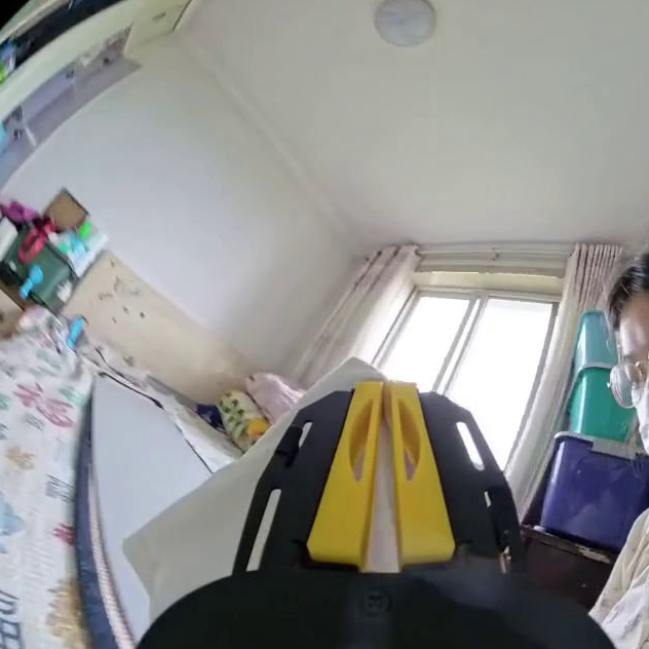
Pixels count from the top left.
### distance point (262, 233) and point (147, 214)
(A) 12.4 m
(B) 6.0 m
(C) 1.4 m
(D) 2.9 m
C

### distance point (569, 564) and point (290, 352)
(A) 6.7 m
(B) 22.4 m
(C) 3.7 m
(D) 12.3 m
C

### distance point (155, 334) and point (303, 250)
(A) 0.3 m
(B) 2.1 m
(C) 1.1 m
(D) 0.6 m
B

